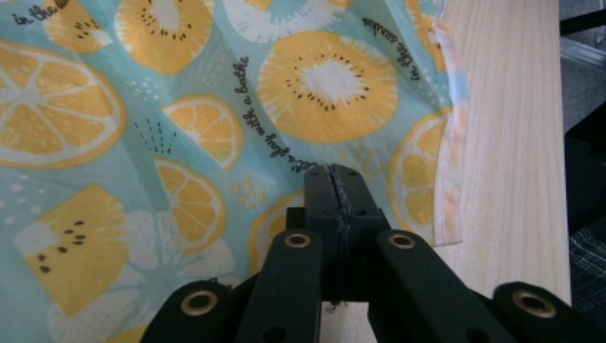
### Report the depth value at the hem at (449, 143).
About 5 inches

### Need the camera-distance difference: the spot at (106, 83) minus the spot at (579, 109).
About -34 inches

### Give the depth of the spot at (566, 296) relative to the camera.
About 4 inches

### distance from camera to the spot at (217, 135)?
About 5 inches

